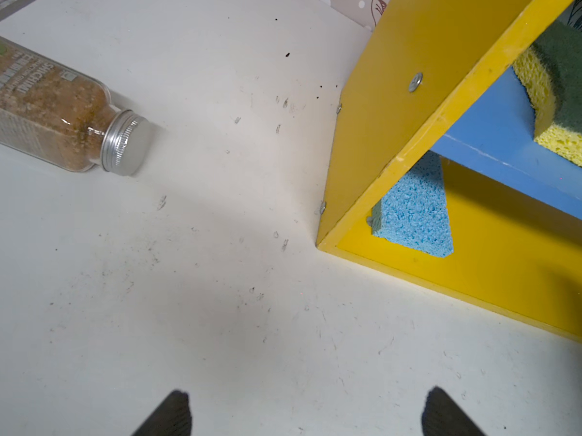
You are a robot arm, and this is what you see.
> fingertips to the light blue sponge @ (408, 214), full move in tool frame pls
Right 9.7 cm / down 4.3 cm / forward 20.2 cm.
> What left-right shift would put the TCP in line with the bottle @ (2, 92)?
Left 17.5 cm.
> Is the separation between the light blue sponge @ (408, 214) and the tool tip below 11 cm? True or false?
False.
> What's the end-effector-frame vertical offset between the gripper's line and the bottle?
Up 6.3 cm.
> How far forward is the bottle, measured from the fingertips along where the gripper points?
~14.2 cm.
